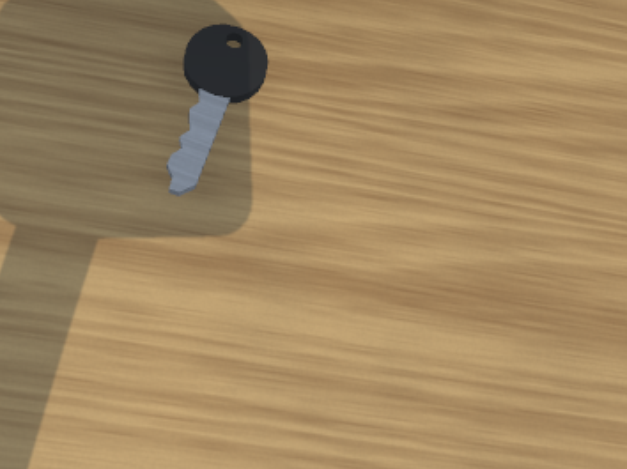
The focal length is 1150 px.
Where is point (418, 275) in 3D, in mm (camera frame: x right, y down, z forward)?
(23, 9, 254)

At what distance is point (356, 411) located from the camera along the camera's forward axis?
0.24 metres

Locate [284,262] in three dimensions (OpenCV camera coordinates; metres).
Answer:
(-0.006, 0.006, 0.249)

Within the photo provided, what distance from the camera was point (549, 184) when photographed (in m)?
0.27

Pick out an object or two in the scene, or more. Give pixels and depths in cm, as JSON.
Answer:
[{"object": "key", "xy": [216, 91], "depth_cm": 26.0}]

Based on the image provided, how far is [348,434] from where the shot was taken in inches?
9.29

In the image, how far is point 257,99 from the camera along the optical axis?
10.43 inches

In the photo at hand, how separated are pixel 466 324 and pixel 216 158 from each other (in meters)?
0.07

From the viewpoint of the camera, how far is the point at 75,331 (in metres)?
0.24

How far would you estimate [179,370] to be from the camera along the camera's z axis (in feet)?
0.77

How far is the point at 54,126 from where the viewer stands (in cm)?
25.4

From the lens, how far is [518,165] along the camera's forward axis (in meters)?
0.27
